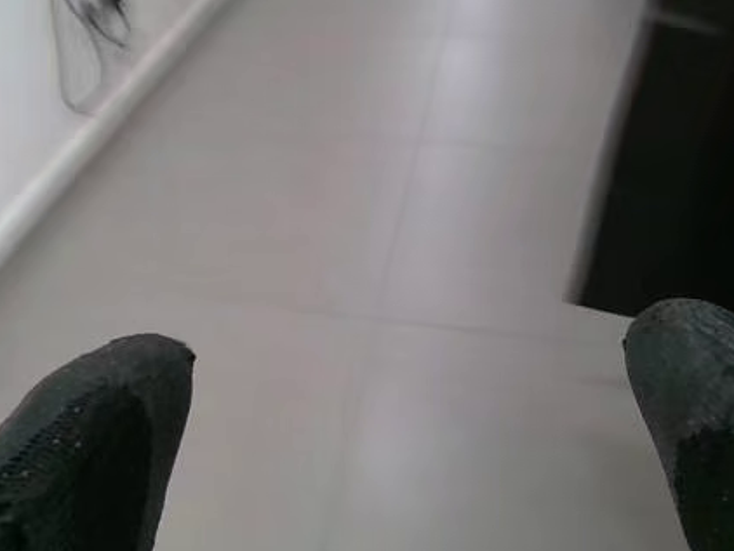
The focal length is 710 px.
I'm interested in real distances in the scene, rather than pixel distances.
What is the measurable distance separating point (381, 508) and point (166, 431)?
0.84m

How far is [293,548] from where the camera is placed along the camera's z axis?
33.54 inches

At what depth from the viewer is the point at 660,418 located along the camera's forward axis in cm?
9.3

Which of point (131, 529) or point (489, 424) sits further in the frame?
point (489, 424)

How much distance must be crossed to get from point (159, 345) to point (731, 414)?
69 millimetres

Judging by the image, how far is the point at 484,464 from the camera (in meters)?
0.92

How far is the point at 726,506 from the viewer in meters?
0.08

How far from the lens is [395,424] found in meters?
0.96

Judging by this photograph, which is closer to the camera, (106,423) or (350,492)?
(106,423)

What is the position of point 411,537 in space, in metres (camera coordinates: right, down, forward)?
(0.053, 0.318, 0.859)

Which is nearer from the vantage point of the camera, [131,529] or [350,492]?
[131,529]

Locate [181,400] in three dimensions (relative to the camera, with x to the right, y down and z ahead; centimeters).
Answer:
(-2.5, 1.7, 9.6)

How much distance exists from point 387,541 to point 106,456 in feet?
2.76

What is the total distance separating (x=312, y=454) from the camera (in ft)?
3.07

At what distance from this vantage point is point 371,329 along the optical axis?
108.9 cm

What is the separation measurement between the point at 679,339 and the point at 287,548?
0.84m

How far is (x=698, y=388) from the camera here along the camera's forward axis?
3.29 inches

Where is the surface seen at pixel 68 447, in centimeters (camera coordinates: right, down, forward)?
(-3.0, 1.7, 7.0)

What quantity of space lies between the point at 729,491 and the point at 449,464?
0.88m

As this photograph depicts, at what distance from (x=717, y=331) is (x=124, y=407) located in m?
0.07

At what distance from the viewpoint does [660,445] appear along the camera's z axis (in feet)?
0.31
